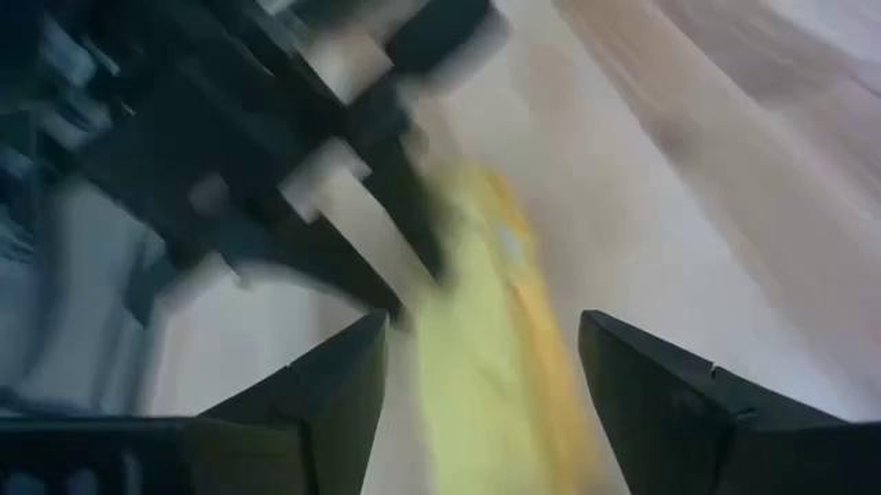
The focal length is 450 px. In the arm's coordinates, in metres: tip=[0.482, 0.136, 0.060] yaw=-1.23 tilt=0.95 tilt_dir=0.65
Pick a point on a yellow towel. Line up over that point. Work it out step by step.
Yellow towel: at (503, 413)
Going straight down, the gripper lands at: (544, 387)
Offset right in the picture ~ -0.016 m
Offset up in the picture ~ -0.008 m
Picture right, in the arm's axes = (cos(yaw), sin(yaw)) = (cos(-1.23), sin(-1.23)) = (0.334, -0.942)
Picture up, in the arm's axes = (-sin(yaw), cos(yaw)) = (0.942, 0.334)
Move = offset right * picture right + offset up * picture up = -0.016 * (0.334, -0.942) + (-0.008) * (0.942, 0.334) = (-0.013, 0.012) m
Goal = tip + move = (0.482, 0.136) + (-0.013, 0.012) = (0.469, 0.148) m
Length of the move = sqrt((-0.013)**2 + 0.012**2) = 0.018 m
Already lined up (within 0.02 m)? 0.018 < 0.02, so yes
